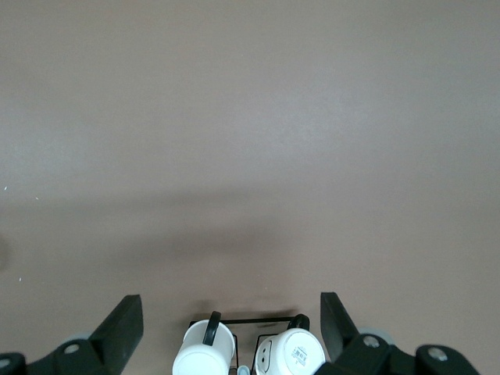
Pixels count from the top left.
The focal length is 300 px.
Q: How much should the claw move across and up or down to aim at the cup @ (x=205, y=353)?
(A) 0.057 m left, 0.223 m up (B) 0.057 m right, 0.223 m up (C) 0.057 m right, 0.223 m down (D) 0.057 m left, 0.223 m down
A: (D)
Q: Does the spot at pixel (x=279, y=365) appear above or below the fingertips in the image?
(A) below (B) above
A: (A)
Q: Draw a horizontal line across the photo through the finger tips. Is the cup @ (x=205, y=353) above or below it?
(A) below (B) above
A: (A)
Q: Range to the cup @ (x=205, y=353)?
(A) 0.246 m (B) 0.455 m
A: (B)
